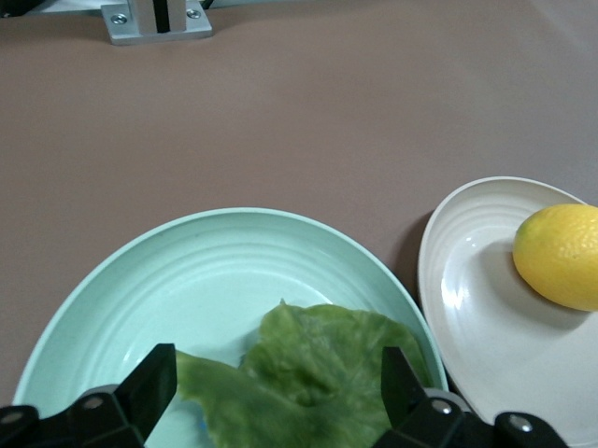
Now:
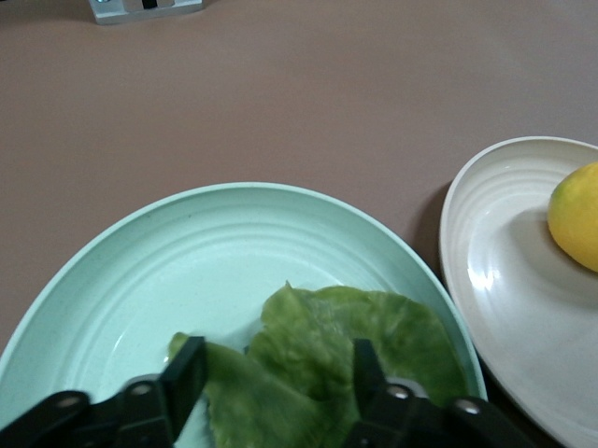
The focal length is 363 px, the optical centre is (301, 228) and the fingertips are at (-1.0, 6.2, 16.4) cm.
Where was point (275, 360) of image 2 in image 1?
[269, 370]
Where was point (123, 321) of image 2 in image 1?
[134, 329]
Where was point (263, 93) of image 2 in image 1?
[266, 120]
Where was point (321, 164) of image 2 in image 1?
[316, 190]
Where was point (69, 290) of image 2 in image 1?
[88, 300]
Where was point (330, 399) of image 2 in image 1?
[315, 406]
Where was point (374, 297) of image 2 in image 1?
[358, 315]
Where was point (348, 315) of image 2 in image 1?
[334, 331]
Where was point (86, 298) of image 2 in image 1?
[101, 307]
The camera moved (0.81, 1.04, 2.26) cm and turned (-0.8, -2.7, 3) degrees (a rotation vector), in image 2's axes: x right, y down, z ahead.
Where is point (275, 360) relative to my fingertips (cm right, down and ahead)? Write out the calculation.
Same point in image 1: (269, 370)
Lens distortion: small
Corrected for the turn = (269, 370) rotated by (0.8, 2.7, -3) degrees = (294, 365)
Shift in x = 294 - 275 = 19 px
Pixels from centre = 294 - 301 = -7 px
Depth = (focal length * move right - pixels from centre * move ahead) / shift = (363 * 0.81 - (-7) * 2.26) / 19 = (294.03 - (-15.82)) / 19 = 309.85 / 19 = 16.3 cm
Right of the camera = (x - centre x) * depth / focal length = (275 - 301) * 16.3 / 363 = -1.2 cm
Down from the camera = (y - centre y) * depth / focal length = (360 - 228) * 16.3 / 363 = 5.9 cm
Offset = (right, down, depth) - fingertips = (-1.2, 5.9, 16.3) - (-1.0, 6.2, 16.4) = (-0.2, -0.3, -0.1) cm
Between the fingers? yes
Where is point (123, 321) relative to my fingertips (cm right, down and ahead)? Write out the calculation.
Same point in image 1: (134, 329)
Lens distortion: small
Corrected for the turn = (134, 329) rotated by (0.8, 2.7, -3) degrees = (160, 330)
Shift in x = 160 - 123 = 37 px
Pixels from centre = 160 - 301 = -141 px
Depth = (focal length * move right - pixels from centre * move ahead) / shift = (363 * 0.81 - (-141) * 2.26) / 37 = (294.03 - (-318.66)) / 37 = 612.69 / 37 = 16.6 cm
Right of the camera = (x - centre x) * depth / focal length = (123 - 301) * 16.6 / 363 = -8.1 cm
Down from the camera = (y - centre y) * depth / focal length = (321 - 228) * 16.6 / 363 = 4.3 cm
Offset = (right, down, depth) - fingertips = (-8.1, 4.3, 16.6) - (-1.0, 6.2, 16.4) = (-7.1, -1.9, 0.2) cm
Between the fingers? no
